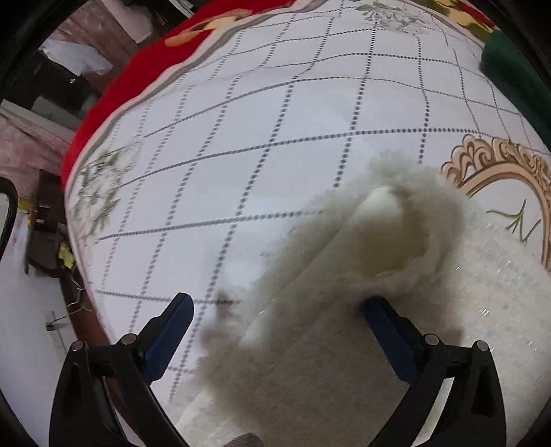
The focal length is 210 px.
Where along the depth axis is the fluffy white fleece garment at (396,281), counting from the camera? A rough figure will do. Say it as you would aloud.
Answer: Nine centimetres.
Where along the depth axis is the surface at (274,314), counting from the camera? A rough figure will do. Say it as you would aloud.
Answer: Ten centimetres.
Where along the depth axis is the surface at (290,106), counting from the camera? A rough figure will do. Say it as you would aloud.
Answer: Thirteen centimetres.
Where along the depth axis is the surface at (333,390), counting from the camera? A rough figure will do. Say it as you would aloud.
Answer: Nine centimetres.
